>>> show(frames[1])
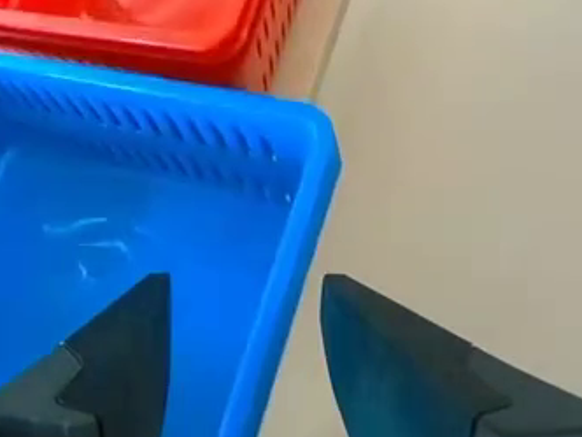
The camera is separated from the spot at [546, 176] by 0.333 metres.
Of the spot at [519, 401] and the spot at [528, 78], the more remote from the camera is the spot at [528, 78].
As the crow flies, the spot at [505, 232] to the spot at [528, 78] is 0.093 metres.
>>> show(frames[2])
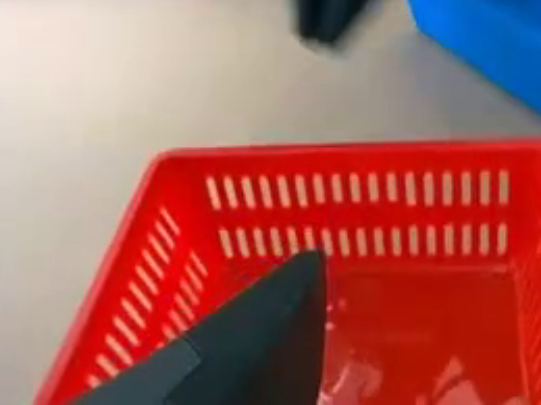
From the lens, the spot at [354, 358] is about 0.246 metres away.
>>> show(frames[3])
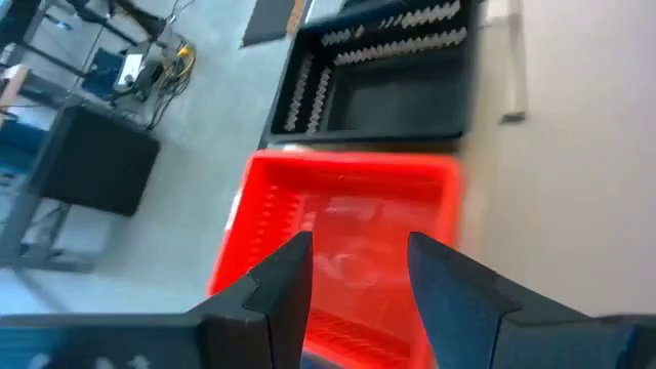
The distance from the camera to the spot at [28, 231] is 2.608 metres.
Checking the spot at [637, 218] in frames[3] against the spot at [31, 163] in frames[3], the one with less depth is the spot at [637, 218] in frames[3].
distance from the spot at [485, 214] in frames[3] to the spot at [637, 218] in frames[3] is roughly 0.123 metres
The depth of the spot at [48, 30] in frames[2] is 0.488 metres.
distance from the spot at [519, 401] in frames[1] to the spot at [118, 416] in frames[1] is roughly 0.044 metres
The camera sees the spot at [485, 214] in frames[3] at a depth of 0.355 metres.
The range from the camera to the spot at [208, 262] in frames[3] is 1.932 metres.
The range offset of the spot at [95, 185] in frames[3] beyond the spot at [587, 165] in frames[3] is 1.958 metres.
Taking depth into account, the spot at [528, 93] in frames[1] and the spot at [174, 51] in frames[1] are 0.254 metres apart.
